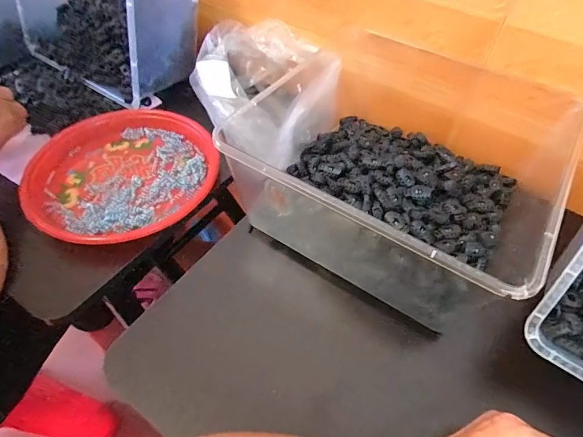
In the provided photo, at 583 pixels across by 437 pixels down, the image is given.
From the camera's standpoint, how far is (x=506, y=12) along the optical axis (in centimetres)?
41.6

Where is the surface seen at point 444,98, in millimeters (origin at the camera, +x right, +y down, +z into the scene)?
(211, -166, 523)

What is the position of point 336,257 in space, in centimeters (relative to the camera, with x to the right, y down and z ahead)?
(4.8, 4.2, 40.8)

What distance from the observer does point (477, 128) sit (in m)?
0.51

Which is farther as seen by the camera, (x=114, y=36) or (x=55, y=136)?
(x=114, y=36)

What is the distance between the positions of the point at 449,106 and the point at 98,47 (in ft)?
1.87

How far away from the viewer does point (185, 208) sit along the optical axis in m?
0.47

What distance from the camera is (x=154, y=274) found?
0.62 metres

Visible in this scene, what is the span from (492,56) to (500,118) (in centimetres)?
7.8

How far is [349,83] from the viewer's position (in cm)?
56.3

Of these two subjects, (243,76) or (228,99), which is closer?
(228,99)

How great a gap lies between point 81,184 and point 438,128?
505 millimetres

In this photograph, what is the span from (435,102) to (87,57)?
0.56 metres

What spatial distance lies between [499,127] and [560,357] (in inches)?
11.54

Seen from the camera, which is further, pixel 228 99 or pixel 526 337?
pixel 228 99

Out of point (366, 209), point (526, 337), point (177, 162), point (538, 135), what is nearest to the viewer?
point (526, 337)

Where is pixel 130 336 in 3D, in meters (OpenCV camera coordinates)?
(-0.162, 0.119, 0.380)

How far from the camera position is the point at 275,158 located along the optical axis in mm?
510

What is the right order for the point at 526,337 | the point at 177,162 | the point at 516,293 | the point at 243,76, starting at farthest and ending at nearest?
the point at 243,76, the point at 177,162, the point at 526,337, the point at 516,293

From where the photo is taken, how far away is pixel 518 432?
27.9cm

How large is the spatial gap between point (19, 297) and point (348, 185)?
1.276ft

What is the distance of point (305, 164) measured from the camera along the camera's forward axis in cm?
49.6

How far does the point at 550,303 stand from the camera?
1.033ft
